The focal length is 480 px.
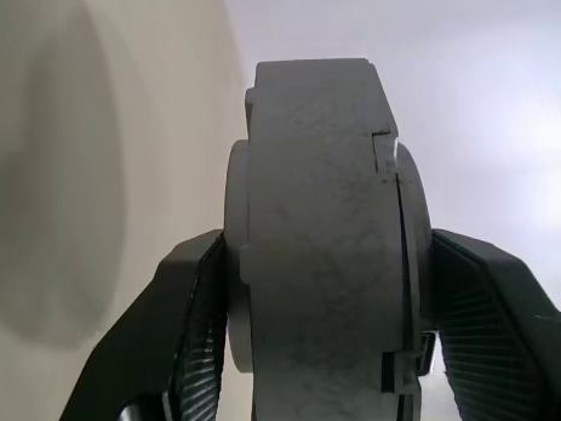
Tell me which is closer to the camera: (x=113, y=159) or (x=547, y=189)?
(x=113, y=159)

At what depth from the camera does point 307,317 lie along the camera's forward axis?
8.4cm

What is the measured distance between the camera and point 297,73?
0.114 meters

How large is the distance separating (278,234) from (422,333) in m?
0.032

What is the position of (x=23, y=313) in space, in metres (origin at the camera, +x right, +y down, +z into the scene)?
(-0.056, 0.022, 0.105)

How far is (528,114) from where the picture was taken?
615 millimetres

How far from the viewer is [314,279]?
8.4 centimetres

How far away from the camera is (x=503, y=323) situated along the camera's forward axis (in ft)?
0.221

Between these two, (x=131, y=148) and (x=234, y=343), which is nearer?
(x=234, y=343)

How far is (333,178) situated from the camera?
3.61 inches

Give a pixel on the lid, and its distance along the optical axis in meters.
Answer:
(410, 306), 0.083 meters

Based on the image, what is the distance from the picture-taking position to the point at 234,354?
0.098 metres

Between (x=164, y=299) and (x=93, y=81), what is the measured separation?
0.390 feet

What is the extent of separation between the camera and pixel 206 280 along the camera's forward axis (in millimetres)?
82

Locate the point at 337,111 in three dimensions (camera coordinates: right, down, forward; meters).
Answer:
(0.012, -0.022, 0.103)

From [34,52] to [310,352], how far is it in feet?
0.360

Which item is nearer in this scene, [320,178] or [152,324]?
[152,324]

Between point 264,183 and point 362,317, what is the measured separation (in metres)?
0.030
